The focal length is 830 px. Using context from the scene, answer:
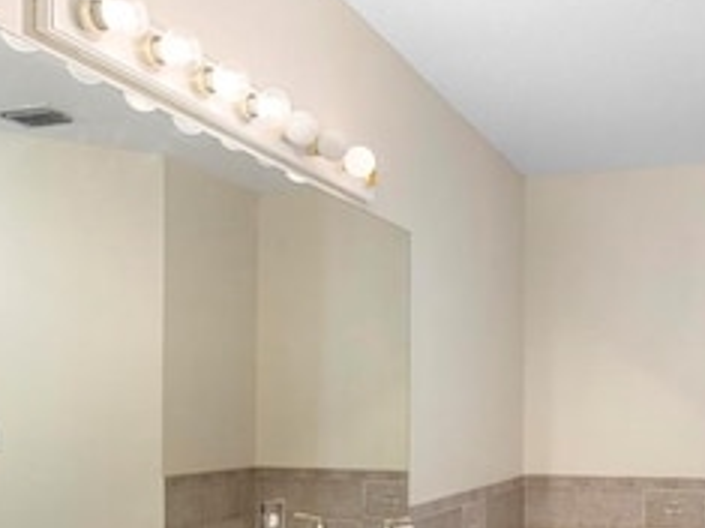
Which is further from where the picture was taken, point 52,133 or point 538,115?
point 538,115

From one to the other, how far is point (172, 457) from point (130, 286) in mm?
361

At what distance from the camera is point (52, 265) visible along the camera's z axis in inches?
63.3

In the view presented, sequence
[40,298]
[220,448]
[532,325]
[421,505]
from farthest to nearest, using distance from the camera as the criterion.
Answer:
[532,325] > [421,505] > [220,448] > [40,298]

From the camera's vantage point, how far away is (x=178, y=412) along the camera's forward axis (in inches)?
72.2

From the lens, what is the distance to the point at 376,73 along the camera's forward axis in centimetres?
269

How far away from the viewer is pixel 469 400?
321 centimetres

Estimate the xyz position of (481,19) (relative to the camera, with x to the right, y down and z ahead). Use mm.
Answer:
(402, -701, 2574)

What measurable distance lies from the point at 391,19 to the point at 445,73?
41 cm

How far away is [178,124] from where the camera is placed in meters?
1.86

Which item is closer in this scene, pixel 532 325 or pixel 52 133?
pixel 52 133

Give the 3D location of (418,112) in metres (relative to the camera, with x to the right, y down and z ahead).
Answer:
(0.25, -0.50, 2.97)

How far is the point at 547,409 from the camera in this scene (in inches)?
153

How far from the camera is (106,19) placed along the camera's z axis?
164cm

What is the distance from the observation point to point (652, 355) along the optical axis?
3706mm

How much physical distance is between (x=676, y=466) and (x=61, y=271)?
2943mm

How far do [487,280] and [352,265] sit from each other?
1205mm

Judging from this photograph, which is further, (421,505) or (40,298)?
(421,505)

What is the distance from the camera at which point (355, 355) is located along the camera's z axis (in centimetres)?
244

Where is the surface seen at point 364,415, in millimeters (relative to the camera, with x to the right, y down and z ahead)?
(45, 452, 2447)

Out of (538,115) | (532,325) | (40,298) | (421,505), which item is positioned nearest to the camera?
(40,298)

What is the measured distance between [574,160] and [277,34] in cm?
200

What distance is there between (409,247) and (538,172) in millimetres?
1484
